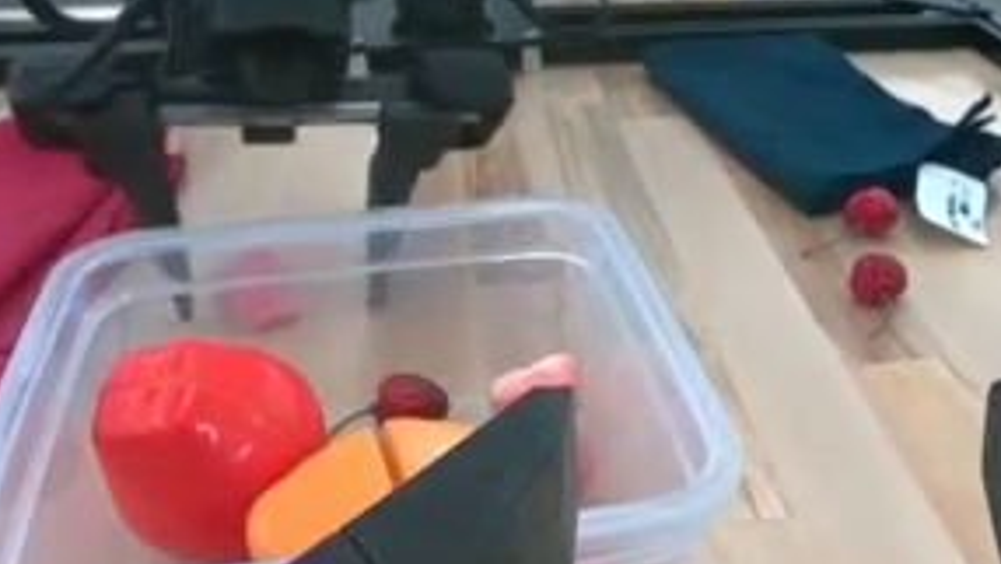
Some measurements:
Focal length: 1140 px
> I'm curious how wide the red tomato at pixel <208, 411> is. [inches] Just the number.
2
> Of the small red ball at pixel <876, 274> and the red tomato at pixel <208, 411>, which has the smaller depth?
red tomato
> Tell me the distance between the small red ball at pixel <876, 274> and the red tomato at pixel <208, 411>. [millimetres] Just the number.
264
